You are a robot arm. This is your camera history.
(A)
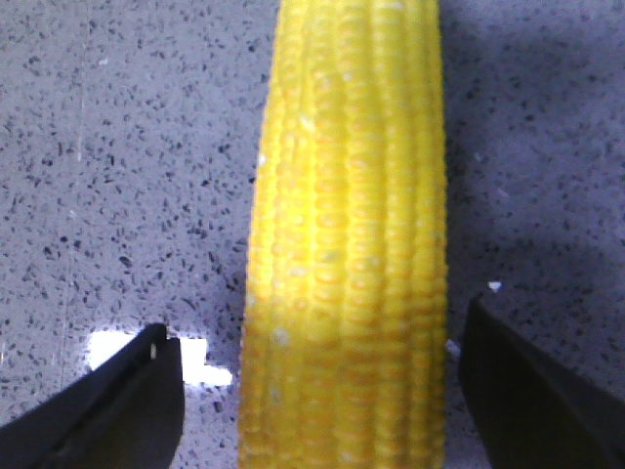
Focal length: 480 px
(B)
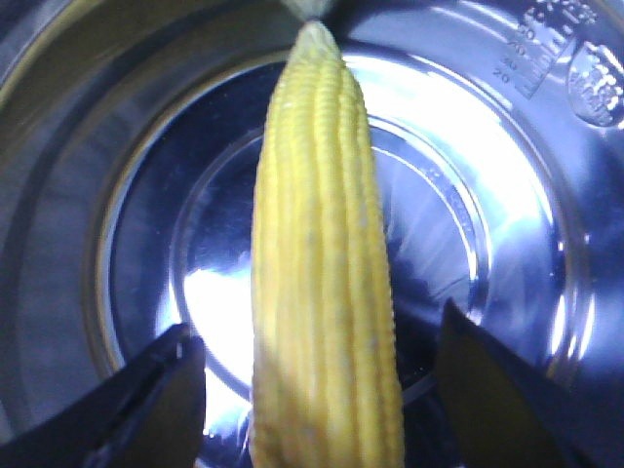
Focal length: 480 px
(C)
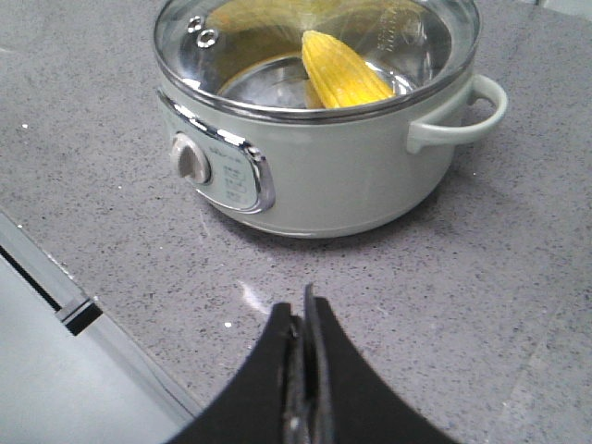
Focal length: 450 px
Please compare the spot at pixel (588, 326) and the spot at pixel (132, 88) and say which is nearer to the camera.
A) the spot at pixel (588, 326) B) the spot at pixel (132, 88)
A
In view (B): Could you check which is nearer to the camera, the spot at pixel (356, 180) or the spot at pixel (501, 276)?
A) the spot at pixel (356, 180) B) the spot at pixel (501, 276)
A
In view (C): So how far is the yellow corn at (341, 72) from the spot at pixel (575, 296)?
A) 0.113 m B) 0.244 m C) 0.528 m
B
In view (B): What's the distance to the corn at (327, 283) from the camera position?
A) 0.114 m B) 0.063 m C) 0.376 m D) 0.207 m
A
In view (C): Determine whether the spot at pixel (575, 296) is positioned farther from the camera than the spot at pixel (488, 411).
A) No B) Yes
B
